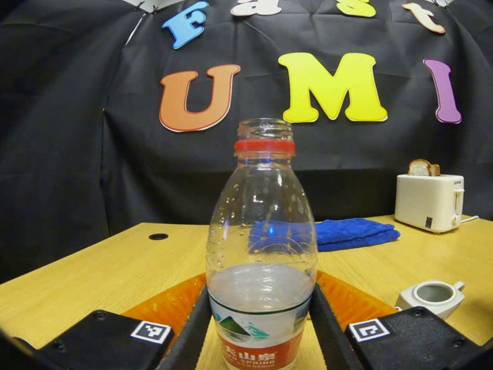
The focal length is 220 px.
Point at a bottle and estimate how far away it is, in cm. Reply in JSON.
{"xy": [260, 256], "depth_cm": 9.2}
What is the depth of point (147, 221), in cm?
68.5
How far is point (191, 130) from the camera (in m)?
0.650
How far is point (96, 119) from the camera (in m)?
0.619
